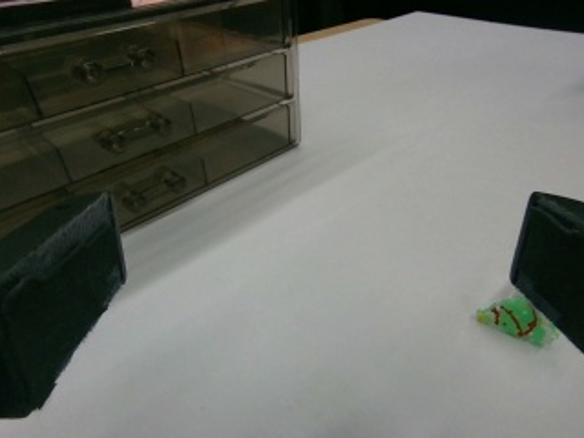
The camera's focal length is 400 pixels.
Query: Let me know the depth of the trinket located at (517, 320). Use inches. Use a full sentence.
Result: Relative to the camera, the trinket located at (517, 320) sits at a depth of 5.9 in.
Query: How far away does the spot at (99, 373) sit from the point where this was shot? Use inches. Use a full sentence.
Result: The z-distance from the camera to the spot at (99, 373) is 5.7 in.
Query: The spot at (130, 418) closer than the spot at (192, 20)?
Result: Yes
Query: How far into the scene is the spot at (458, 309), counting from the camera? Use inches. Use a full sentence.
Result: In camera coordinates, the spot at (458, 309) has a depth of 6.5 in.
Query: Estimate the distance between the camera and the spot at (325, 349). Use inches. Use a full sentence.
Result: Relative to the camera, the spot at (325, 349) sits at a depth of 5.9 in.
